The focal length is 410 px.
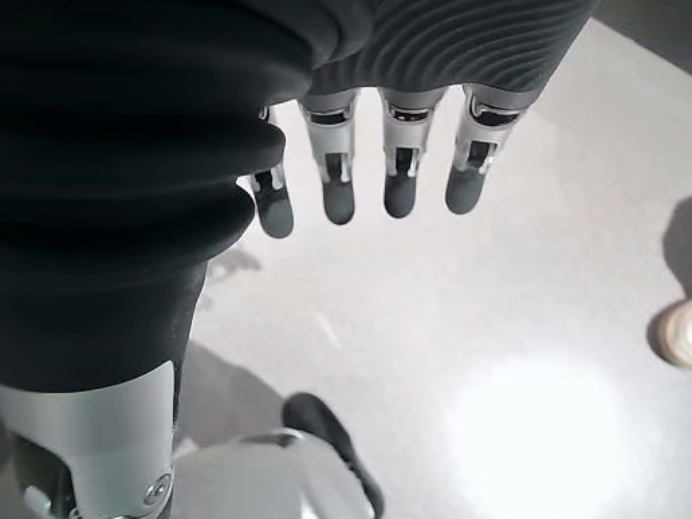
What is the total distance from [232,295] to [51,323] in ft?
1.960

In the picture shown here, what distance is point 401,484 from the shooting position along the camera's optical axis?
0.532 m

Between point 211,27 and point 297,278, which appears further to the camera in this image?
point 297,278

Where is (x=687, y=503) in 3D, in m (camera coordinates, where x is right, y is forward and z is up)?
(0.433, 0.479, -0.310)

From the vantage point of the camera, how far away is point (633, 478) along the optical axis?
0.495 metres

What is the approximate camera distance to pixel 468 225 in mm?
611

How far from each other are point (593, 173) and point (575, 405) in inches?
13.49

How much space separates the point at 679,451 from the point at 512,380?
224 mm

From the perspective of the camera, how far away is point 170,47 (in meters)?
0.043

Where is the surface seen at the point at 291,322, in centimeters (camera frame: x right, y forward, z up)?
(-7.9, 60.8, -9.4)

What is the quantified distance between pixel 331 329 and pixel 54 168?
22.35 inches

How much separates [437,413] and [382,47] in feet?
1.793

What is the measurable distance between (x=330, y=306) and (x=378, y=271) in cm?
8.9

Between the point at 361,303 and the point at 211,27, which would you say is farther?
the point at 361,303

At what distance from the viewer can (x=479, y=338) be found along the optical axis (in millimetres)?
567

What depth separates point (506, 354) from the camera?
556 mm

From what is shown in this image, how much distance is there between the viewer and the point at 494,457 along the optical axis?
52.5 centimetres

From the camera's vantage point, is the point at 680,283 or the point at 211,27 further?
the point at 680,283

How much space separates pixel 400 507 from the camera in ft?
1.723

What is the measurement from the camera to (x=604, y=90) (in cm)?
63.8

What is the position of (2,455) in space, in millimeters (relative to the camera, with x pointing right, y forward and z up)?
(-484, 594, -277)
